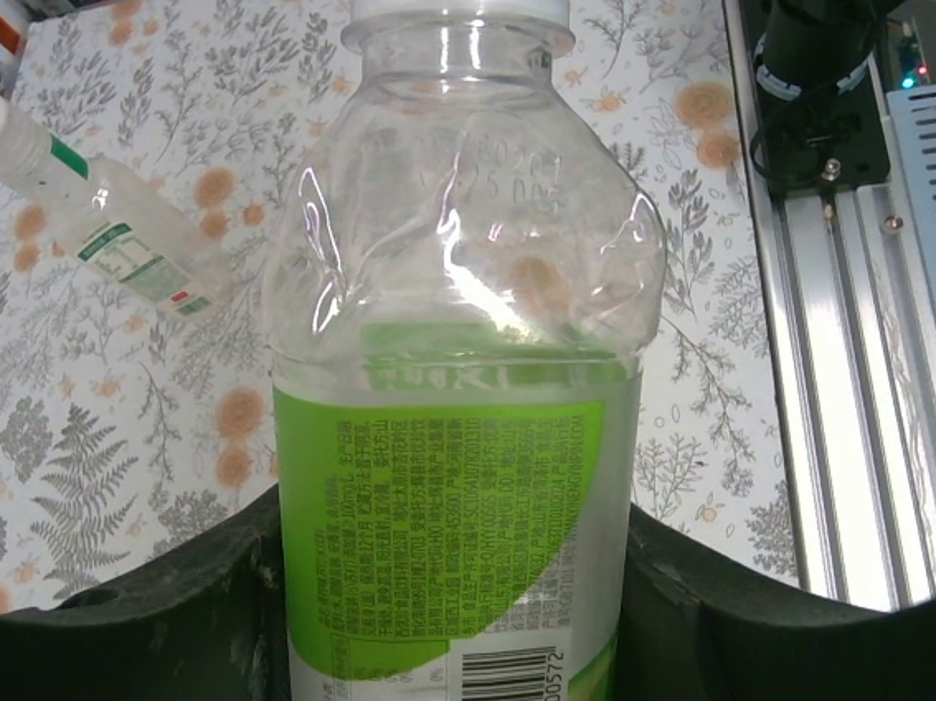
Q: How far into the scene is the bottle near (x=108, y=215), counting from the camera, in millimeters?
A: approx. 412 mm
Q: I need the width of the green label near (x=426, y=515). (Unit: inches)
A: approx. 1.5 in
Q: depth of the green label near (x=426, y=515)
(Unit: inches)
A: approx. 3.1 in
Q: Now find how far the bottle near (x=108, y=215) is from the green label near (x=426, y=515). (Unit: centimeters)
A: approx. 41.6 cm
